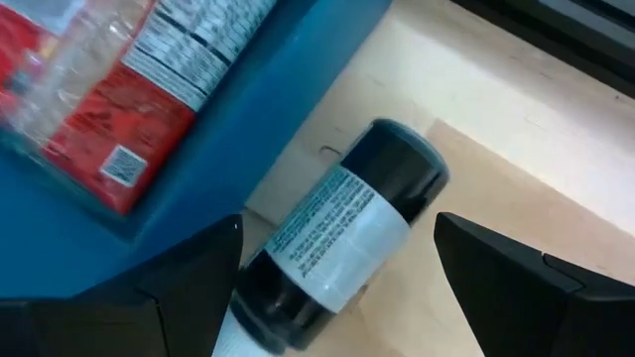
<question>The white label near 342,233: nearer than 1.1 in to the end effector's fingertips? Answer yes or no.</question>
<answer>yes</answer>
